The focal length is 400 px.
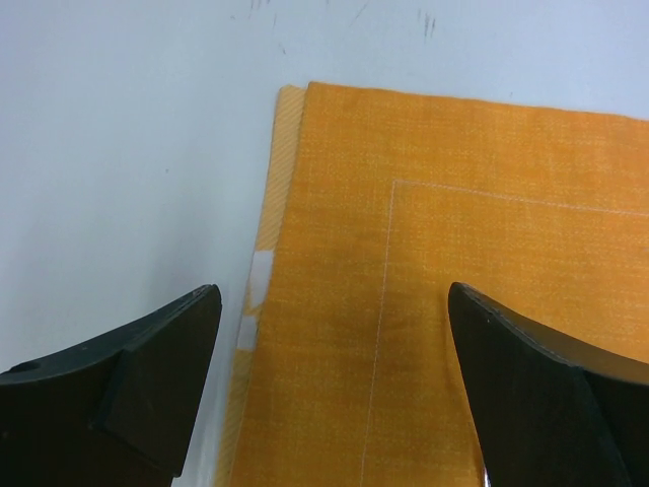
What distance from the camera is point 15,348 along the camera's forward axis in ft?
0.519

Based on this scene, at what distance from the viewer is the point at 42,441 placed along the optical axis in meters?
0.062

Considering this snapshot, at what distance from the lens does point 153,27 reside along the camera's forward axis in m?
0.211

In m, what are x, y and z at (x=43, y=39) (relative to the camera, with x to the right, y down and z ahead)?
(-0.153, -0.110, 0.210)

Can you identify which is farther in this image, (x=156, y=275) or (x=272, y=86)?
(x=272, y=86)

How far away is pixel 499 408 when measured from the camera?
104 millimetres

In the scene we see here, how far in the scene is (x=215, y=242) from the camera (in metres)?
0.171

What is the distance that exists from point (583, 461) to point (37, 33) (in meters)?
0.289

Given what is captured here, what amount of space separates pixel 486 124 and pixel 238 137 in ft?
0.387

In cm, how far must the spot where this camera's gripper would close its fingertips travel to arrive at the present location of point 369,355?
2.9

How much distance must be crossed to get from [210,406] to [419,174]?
0.130m

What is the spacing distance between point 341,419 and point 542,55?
20.1 cm

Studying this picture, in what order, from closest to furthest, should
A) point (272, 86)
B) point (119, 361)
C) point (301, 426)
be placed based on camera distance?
1. point (119, 361)
2. point (301, 426)
3. point (272, 86)

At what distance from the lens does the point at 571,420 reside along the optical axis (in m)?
0.072

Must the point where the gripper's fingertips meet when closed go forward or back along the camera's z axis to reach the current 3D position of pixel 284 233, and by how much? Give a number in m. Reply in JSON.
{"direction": "forward", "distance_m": 0.022}

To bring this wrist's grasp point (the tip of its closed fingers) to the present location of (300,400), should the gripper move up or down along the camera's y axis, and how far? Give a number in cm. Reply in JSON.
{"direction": "down", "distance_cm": 4.0}

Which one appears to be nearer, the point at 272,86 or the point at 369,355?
the point at 369,355

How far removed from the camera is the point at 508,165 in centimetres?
18.0

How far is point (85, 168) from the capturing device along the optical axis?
7.24 inches

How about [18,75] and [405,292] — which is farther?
[18,75]

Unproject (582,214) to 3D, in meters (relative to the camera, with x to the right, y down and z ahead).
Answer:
(0.111, -0.013, 0.172)

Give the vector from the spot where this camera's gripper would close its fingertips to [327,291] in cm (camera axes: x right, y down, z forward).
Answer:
(-0.2, 0.0, 1.3)

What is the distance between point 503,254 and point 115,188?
0.175 metres

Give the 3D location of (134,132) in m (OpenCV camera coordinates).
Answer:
(-0.094, -0.054, 0.190)

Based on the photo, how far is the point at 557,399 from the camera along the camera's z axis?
76 mm

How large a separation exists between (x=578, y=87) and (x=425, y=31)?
82 mm

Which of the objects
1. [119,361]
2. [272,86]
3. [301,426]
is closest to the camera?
[119,361]
